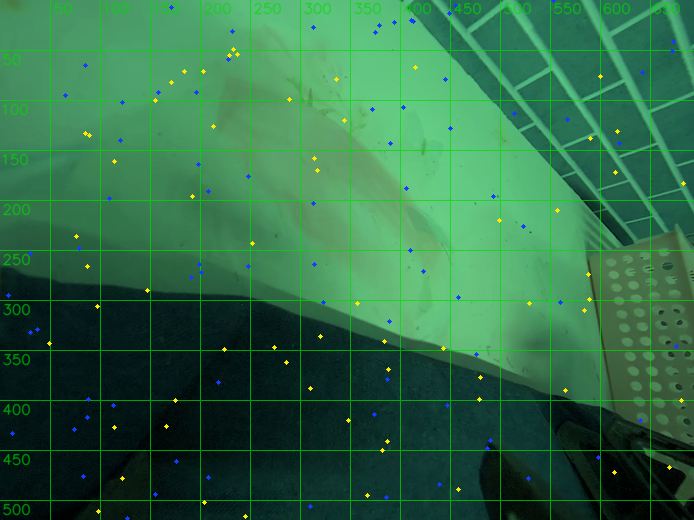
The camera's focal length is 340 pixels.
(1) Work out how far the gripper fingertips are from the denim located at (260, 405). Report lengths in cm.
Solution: I'd put it at 3.8 cm.
